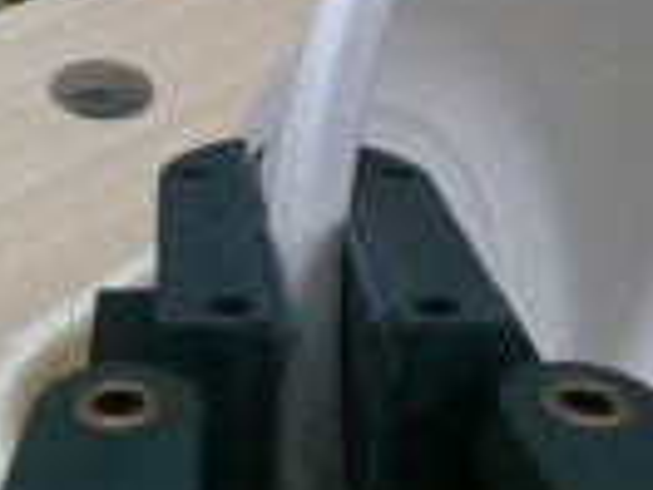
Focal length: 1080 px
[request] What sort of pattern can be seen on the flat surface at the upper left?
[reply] It has a pale, light wood-grain pattern with soft streaks.
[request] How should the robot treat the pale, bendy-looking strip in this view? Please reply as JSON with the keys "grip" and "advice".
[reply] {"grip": "gentle", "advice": "Hold it with light, even pressure and move slowly so it doesn't get creased or slip out."}
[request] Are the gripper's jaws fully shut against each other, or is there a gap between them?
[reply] The jaws are partly open, with a gap between them where a pale strip sits.
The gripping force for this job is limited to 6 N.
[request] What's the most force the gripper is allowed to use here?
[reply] 6 N at most
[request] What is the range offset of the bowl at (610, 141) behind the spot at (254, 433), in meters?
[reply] 0.116 meters
